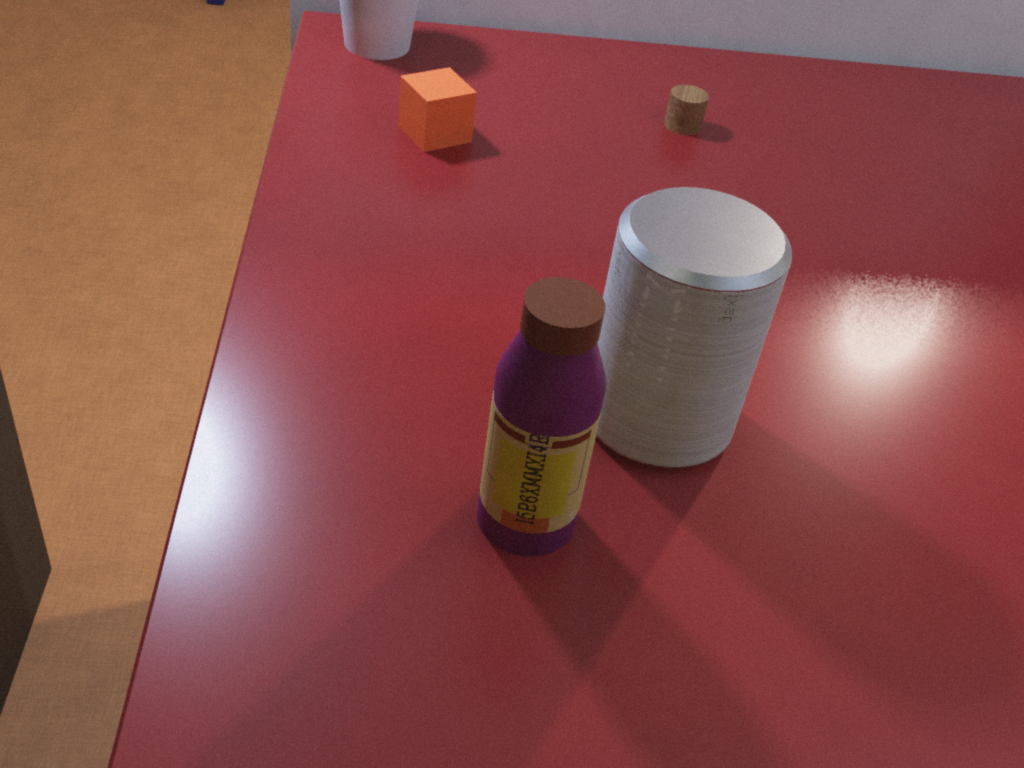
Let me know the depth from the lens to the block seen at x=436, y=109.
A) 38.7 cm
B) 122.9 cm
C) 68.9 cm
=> C
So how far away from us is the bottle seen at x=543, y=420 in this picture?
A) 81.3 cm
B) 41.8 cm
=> B
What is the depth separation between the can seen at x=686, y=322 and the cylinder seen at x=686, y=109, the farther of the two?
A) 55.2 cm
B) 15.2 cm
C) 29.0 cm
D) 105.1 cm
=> C
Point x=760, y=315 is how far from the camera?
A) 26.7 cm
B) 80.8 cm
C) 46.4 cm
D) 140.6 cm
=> C
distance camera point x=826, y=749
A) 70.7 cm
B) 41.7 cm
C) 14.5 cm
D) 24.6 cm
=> B
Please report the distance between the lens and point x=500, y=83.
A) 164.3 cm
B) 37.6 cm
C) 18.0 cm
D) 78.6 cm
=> D
